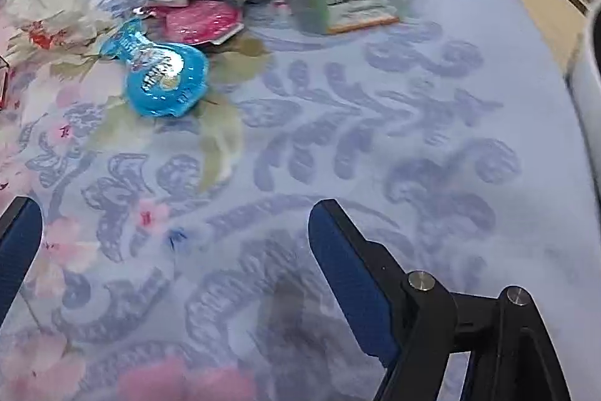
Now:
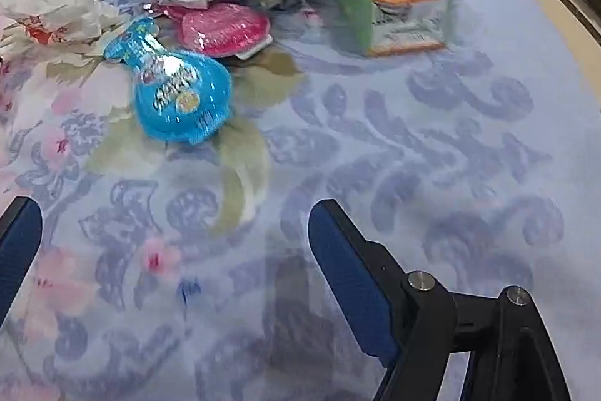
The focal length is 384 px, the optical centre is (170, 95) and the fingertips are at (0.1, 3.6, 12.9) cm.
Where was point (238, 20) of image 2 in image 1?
[213, 13]
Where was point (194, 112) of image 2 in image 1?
[176, 90]
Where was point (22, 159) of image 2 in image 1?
[31, 147]
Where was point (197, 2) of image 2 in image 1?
[178, 0]
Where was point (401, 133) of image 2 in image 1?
[359, 96]
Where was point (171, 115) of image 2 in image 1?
[157, 94]
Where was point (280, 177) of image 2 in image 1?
[252, 139]
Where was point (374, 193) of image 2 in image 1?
[335, 147]
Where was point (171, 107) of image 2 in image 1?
[156, 88]
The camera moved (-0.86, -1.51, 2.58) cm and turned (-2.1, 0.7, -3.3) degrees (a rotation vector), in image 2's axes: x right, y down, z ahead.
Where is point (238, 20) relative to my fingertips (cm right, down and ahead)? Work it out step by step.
Same point in image 1: (213, 13)
Lens distortion: small
With the camera's turn undone = (213, 13) rotated by (2.1, -0.7, 3.3) degrees = (214, 1)
Parallax in x = 214 - 238 = -24 px
Pixels from centre = 214 - 170 = 44 px
Depth = (focal length * move right - pixels from centre * move ahead) / parallax = (384 * (-0.86) - 44 * 2.58) / (-24) = (-330.24 - 113.52) / (-24) = -443.76 / (-24) = 18.5 cm
Right of the camera ≈ 3.4 cm
Down from the camera ≈ -3.7 cm
Offset = (right, down, depth) - fingertips = (3.4, -3.7, 18.5) - (0.1, 3.6, 12.9) = (3.3, -7.3, 5.6) cm
Between the fingers? no
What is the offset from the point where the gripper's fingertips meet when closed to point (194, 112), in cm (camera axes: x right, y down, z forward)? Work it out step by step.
Same point in image 1: (176, 90)
Lens distortion: small
With the camera's turn undone = (176, 90) rotated by (2.1, -0.7, 3.3) degrees = (172, 76)
Parallax in y = 76 - 112 = -36 px
Pixels from centre = 76 - 95 = -19 px
Depth = (focal length * move down - pixels from centre * move ahead) / parallax = (384 * (-1.51) - (-19) * 2.58) / (-36) = (-579.84 - (-49.02)) / (-36) = -530.82 / (-36) = 14.7 cm
Right of the camera = (x - centre x) * depth / focal length = (194 - 170) * 14.7 / 384 = 0.9 cm
Down from the camera = (y - centre y) * depth / focal length = (112 - 95) * 14.7 / 384 = 0.7 cm
Offset = (right, down, depth) - fingertips = (0.9, 0.7, 14.7) - (0.1, 3.6, 12.9) = (0.8, -2.9, 1.8) cm
Between the fingers? no
